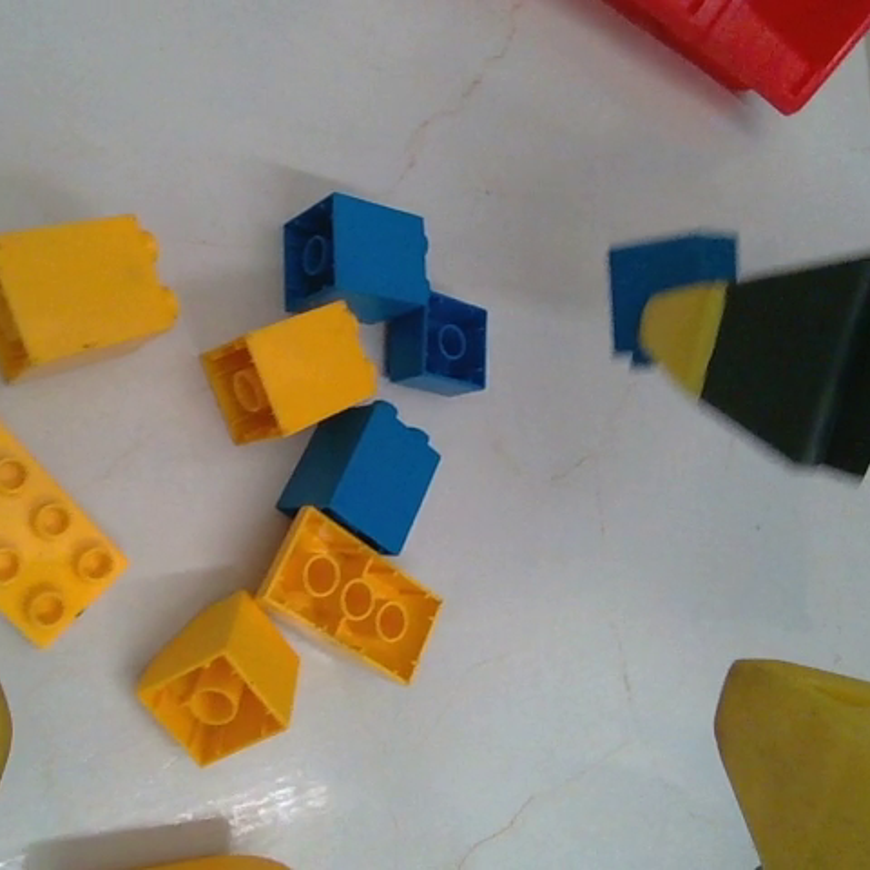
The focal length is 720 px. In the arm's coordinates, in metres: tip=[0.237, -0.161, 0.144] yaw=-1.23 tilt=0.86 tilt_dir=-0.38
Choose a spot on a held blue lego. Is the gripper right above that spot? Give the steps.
Held blue lego: at (646, 276)
Going straight down, the gripper lands at: (84, 624)
Gap right in the image ≈ 0.154 m
Gap up in the image ≈ 0.107 m
Image right, in the arm's axes = (cos(yaw), sin(yaw)) = (cos(-1.23), sin(-1.23)) = (0.334, -0.942)
Image up, in the arm's axes = (-sin(yaw), cos(yaw)) = (0.942, 0.334)
Move = gap right × image right + gap up × image up = 0.154 × (0.334, -0.942) + 0.107 × (0.942, 0.334) = (0.152, -0.109) m
Goal = tip + move = (0.237, -0.161) + (0.152, -0.109) = (0.389, -0.270) m
Distance to move = √(0.152² + (-0.109)²) = 0.187 m
Lined up (within 0.02 m)? 0.187 ≥ 0.02, so no
